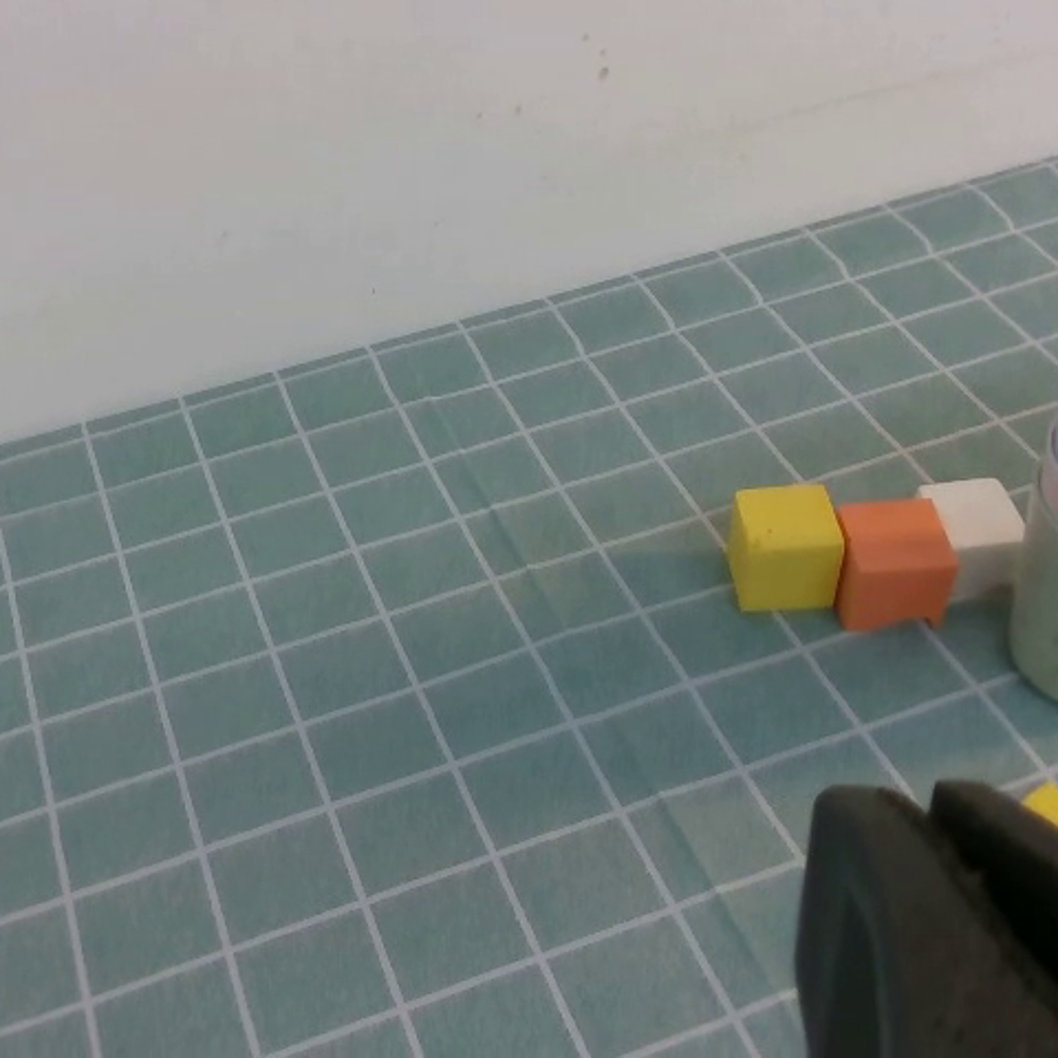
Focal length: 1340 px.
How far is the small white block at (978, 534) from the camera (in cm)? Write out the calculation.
Physical size ≈ 4.4 cm
Opposite edges: (961, 482), (997, 588)
Apparent size = √((997 − 961)² + (588 − 482)²) = 112 px
Depth = focal length × physical size ÷ apparent size = 1340 × 4.4 ÷ 112 = 52.6 cm
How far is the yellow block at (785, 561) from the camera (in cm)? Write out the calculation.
Physical size ≈ 4.8 cm
Opposite edges: (785, 488), (785, 609)
Apparent size = 609 − 488 = 121 px
Depth = focal length × physical size ÷ apparent size = 1340 × 4.8 ÷ 121 = 53.2 cm
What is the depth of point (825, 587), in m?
0.525
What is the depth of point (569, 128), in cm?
64.0
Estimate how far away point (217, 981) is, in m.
0.442
